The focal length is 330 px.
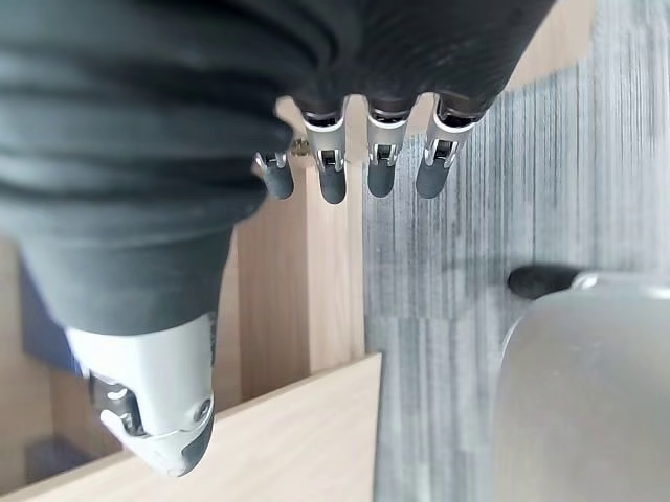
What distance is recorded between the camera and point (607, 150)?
0.510 meters

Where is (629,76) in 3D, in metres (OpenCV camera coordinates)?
(0.482, -0.296, 0.493)

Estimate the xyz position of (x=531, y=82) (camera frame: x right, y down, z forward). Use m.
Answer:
(0.348, -0.304, 0.533)

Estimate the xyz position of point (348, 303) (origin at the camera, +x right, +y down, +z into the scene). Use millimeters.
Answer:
(63, 78, 704)

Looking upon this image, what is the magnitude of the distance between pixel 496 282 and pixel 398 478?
0.459m

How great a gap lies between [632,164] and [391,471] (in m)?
0.711

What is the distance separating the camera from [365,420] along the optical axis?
702 mm

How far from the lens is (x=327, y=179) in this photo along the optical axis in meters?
0.173

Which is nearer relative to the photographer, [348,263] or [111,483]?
[111,483]

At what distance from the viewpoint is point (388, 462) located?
0.710 metres

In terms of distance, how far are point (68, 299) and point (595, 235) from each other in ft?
2.193

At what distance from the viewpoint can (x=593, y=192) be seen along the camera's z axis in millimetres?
520

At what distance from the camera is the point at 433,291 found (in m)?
0.661

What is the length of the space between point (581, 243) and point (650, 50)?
0.307 metres

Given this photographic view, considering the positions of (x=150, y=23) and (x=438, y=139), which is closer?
(x=150, y=23)

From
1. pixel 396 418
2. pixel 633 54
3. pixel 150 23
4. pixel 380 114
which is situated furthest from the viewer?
pixel 396 418

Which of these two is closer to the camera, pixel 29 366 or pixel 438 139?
pixel 438 139

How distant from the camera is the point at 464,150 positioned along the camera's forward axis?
63.5 centimetres

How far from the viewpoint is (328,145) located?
0.148 m

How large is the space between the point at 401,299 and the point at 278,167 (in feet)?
1.976

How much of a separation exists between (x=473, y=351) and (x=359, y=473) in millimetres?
344

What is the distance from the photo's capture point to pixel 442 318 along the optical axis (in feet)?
2.132

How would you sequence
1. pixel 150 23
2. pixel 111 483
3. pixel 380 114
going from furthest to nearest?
1. pixel 111 483
2. pixel 380 114
3. pixel 150 23
